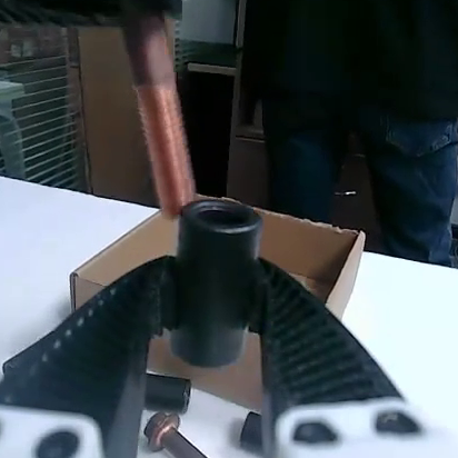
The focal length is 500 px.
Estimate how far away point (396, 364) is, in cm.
36.3
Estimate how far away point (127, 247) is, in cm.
38.3
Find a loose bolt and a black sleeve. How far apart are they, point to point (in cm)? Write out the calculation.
Loose bolt: pixel (163, 434), depth ≈ 27.2 cm
Black sleeve: pixel (218, 264), depth ≈ 12.1 cm
Difference in the image plane ≈ 11.6 cm
Depth difference = 27.2 - 12.1 = 15.1 cm
Total distance = √(difference in the image plane² + depth difference²) = √(11.6² + 15.1²) = 19.0 cm
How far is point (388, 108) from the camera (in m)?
0.896
